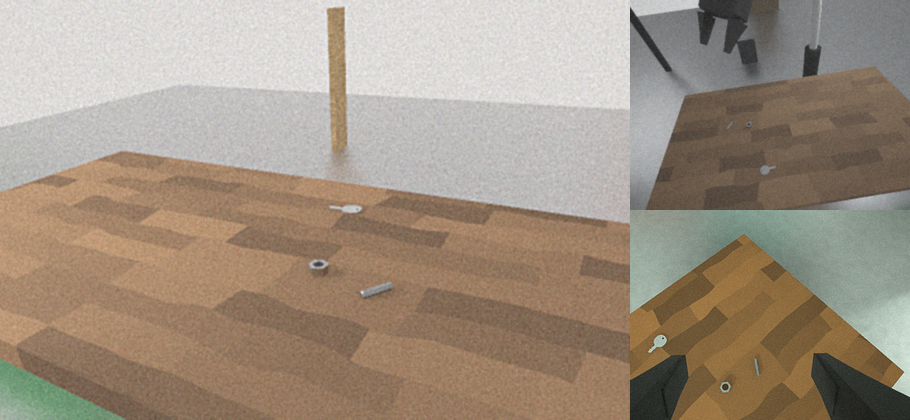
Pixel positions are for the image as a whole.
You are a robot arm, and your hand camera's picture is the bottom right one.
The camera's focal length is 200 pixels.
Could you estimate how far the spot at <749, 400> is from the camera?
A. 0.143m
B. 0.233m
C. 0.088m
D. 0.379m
D
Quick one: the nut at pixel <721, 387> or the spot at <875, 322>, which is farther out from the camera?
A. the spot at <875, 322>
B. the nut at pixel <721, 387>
A
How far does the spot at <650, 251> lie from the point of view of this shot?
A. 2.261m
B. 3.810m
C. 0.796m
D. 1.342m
D
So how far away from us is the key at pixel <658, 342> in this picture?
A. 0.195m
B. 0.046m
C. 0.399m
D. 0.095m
C
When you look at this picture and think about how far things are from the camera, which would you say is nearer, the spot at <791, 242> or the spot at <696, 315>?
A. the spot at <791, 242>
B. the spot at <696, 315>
B
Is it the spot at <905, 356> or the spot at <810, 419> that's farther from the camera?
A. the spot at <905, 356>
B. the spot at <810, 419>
A
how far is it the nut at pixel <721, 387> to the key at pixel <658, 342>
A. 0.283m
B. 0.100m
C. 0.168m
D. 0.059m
C
